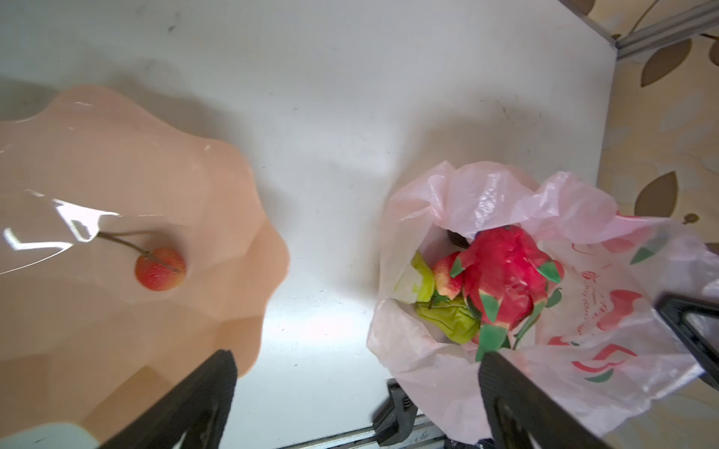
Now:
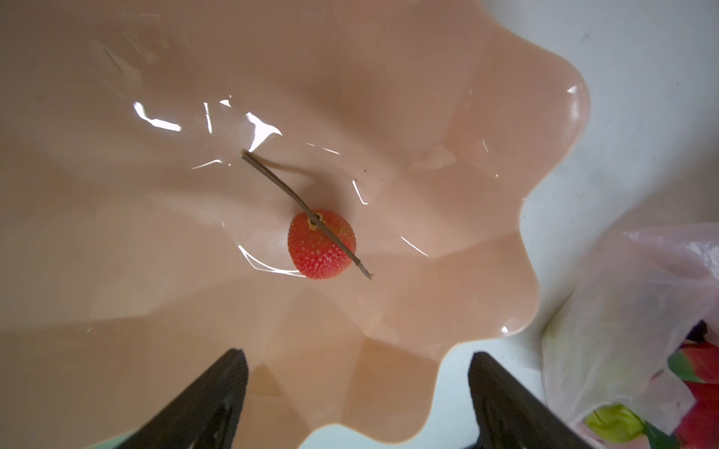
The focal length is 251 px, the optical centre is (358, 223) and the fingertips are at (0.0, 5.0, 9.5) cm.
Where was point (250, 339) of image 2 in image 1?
[132, 350]
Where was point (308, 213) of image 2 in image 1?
[144, 253]
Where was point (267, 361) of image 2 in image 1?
[149, 362]
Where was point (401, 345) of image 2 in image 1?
[240, 316]
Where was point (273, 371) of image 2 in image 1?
[154, 367]
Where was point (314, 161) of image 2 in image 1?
[147, 224]
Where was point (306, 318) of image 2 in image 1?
[172, 322]
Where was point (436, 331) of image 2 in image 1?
[255, 298]
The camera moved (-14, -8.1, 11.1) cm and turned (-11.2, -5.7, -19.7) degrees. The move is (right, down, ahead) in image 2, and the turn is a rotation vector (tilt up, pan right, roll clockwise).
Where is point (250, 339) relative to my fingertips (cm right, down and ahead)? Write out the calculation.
In image 1: (132, 350)
Lens distortion: small
Corrected for the turn = (132, 350) rotated by (11.2, 5.7, 19.7) degrees = (164, 219)
Parallax in y = 219 - 339 = -120 px
Pixels from centre = 219 - 223 = -4 px
Depth = (focal length * move down - pixels from centre * move ahead) / parallax = (251 * (-8.1) - (-4) * 11.1) / (-120) = (-2033.1 - (-44.4)) / (-120) = -1988.7 / (-120) = 16.6 cm
Right of the camera: about -7.1 cm
Down from the camera: about 7.2 cm
From the fingertips = (right, down, depth) - fingertips = (-7.1, 7.2, 16.6) - (0.0, 5.0, 9.5) = (-7.1, 2.2, 7.1) cm
Between the fingers? no
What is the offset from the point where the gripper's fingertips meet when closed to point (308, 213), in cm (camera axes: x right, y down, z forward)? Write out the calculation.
In image 1: (144, 253)
Lens distortion: small
Corrected for the turn = (144, 253) rotated by (11.2, 5.7, 19.7) degrees = (190, 138)
Parallax in x = 190 - 308 = -118 px
Pixels from centre = 190 - 358 = -168 px
Depth = (focal length * move right - pixels from centre * move ahead) / parallax = (251 * (-14) - (-168) * 11.1) / (-118) = (-3514 - (-1864.8)) / (-118) = -1649.2 / (-118) = 14.0 cm
Right of the camera = (x - centre x) * depth / focal length = (308 - 358) * 14.0 / 251 = -2.8 cm
Down from the camera = (y - centre y) * depth / focal length = (213 - 223) * 14.0 / 251 = -0.6 cm
From the fingertips = (right, down, depth) - fingertips = (-2.8, -0.6, 14.0) - (0.0, 5.0, 9.5) = (-2.8, -5.6, 4.5) cm
Between the fingers? no
